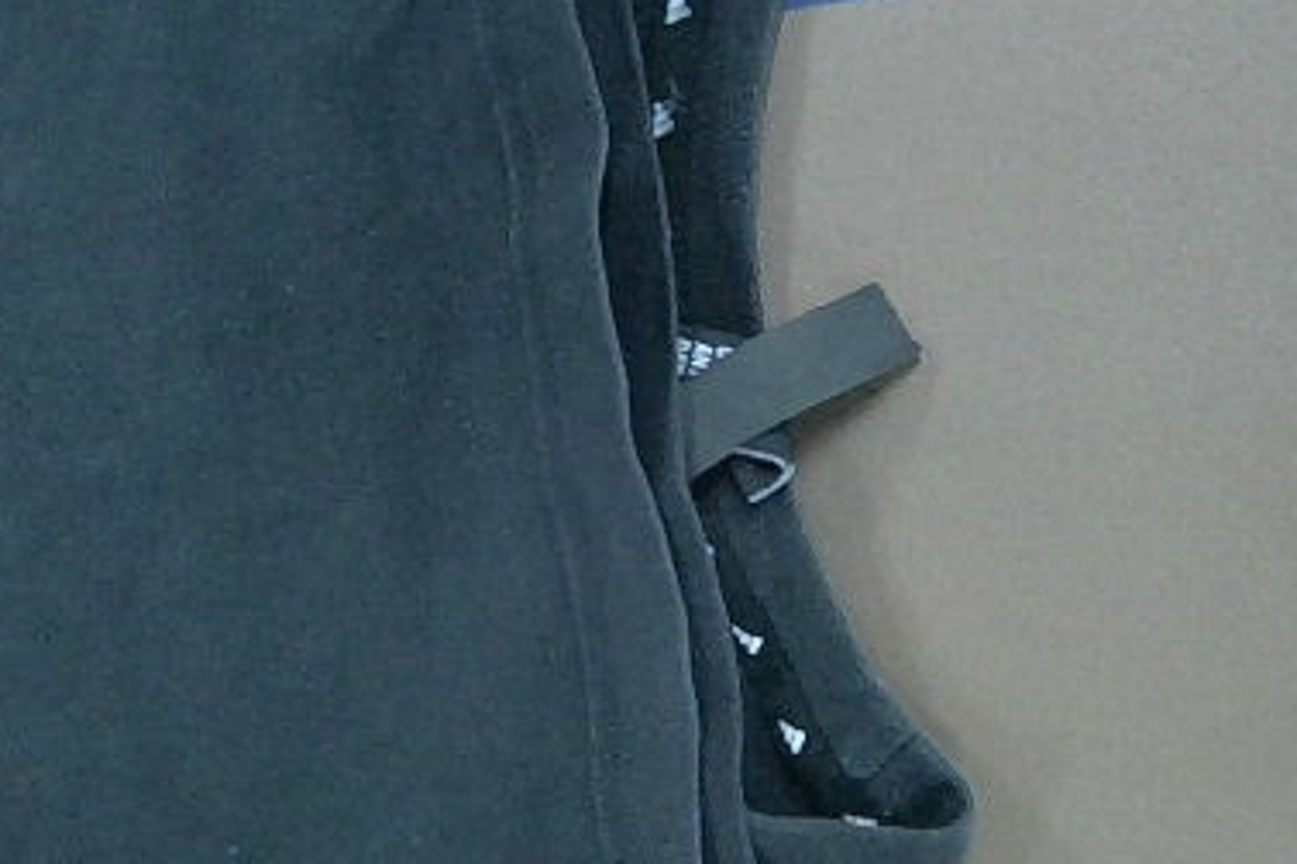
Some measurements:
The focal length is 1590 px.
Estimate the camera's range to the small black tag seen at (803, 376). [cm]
Roughly 27.9 centimeters
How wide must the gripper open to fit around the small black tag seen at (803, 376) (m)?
Roughly 0.017 meters
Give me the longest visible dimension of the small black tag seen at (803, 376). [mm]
Roughly 43 millimeters
